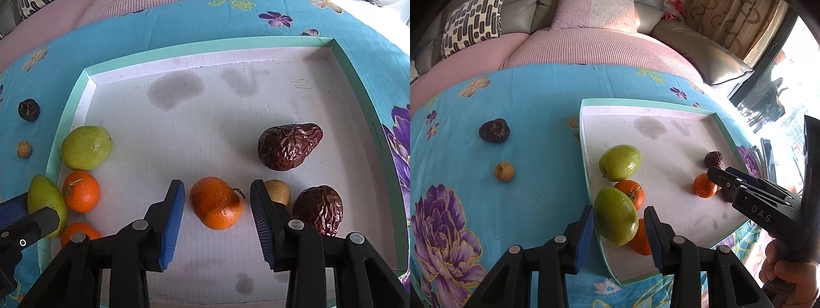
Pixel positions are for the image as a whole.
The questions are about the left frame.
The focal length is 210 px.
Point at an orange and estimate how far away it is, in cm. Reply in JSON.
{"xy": [217, 207], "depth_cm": 11.8}
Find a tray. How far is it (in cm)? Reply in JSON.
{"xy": [358, 88], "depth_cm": 15.7}
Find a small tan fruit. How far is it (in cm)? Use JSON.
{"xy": [280, 192], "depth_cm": 12.6}
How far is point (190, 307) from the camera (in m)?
0.112
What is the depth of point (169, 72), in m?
0.218
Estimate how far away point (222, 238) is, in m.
0.136
